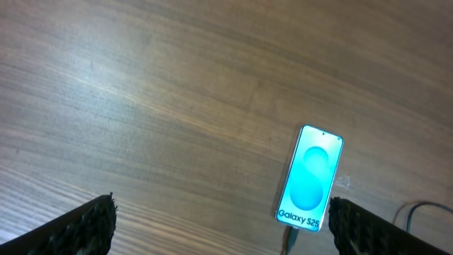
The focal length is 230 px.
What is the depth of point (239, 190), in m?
0.326
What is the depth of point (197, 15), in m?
0.336
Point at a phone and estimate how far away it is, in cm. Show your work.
Pixel: (306, 194)
Edges: (296, 227), (324, 131)
Span in pixels = √((324 − 296)² + (227 − 131)²) = 100 px
Actual span ≈ 14.5 cm
Distance = focal length × actual span ÷ span in pixels = 230 × 14.5 ÷ 100 = 33.4 cm
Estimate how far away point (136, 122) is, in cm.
31.0
